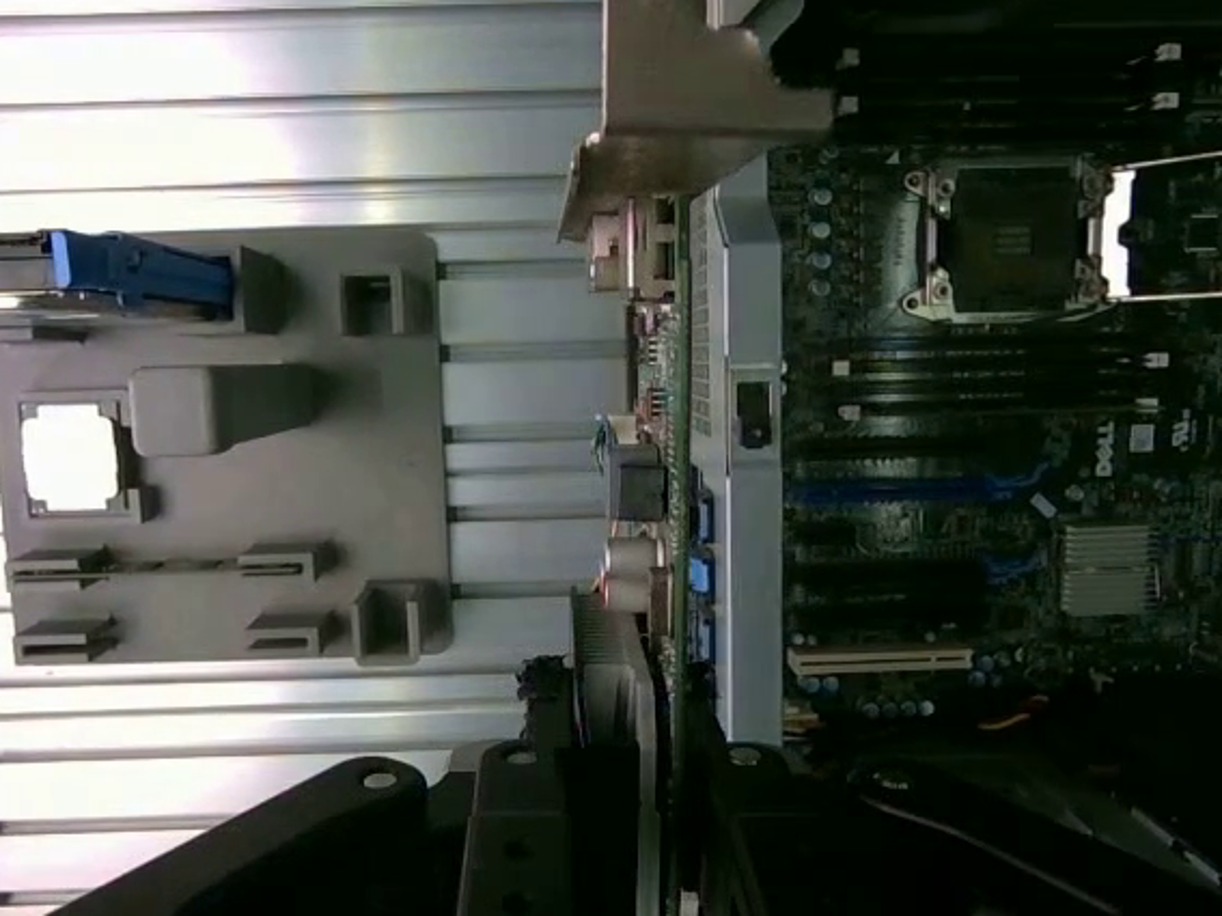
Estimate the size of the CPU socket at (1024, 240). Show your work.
Physical size ≈ 8.2 cm
Edges: (923, 240), (1100, 240)
Size in the image = 1100 - 923 = 177 px
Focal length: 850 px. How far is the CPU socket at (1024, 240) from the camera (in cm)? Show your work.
Depth = focal length · physical size / size in the image = 850 · 8.2 / 177 = 39.4 cm
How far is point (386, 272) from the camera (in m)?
0.37
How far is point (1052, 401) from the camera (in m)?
0.40
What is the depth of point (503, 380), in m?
0.42
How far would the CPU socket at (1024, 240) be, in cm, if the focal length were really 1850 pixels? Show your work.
Depth = focal length · physical size / size in the image = 1850 · 8.2 / 177 = 85.7 cm
